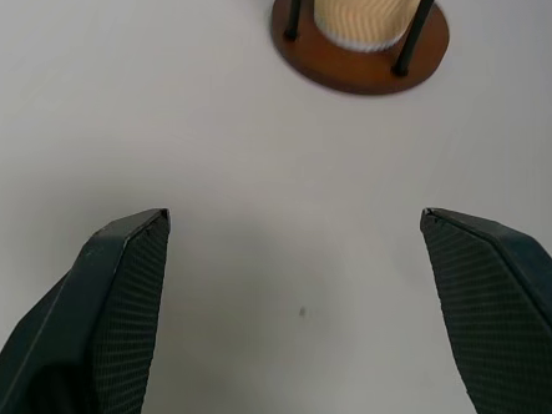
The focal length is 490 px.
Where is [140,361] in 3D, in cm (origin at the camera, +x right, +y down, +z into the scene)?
(-2.2, 2.5, 7.8)

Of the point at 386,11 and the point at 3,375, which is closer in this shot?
the point at 3,375

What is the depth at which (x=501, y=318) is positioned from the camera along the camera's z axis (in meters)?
0.075

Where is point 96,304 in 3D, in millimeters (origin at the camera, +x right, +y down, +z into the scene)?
(-24, 13, 64)

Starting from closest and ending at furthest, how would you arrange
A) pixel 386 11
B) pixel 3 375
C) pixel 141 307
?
1. pixel 3 375
2. pixel 141 307
3. pixel 386 11

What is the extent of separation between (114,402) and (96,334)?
1.2cm

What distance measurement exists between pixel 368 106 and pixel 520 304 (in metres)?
0.210

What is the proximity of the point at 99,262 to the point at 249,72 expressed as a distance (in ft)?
0.716

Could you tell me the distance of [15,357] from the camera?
0.060 m

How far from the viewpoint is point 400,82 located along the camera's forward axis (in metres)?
0.268

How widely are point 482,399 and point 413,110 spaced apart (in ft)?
0.689

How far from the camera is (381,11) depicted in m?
0.253

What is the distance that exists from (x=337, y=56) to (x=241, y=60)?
0.177ft

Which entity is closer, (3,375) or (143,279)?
(3,375)

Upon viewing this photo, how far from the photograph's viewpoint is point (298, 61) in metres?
0.270

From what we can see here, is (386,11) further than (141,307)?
Yes

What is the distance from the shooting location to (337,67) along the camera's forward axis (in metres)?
0.269

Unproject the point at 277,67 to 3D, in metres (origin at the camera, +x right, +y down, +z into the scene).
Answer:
(0.001, -0.079, 0.276)

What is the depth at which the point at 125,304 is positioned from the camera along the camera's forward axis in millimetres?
72

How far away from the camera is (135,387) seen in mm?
76

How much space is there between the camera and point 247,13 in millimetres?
295

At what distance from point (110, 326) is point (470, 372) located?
0.197 feet

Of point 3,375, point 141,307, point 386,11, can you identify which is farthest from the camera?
point 386,11
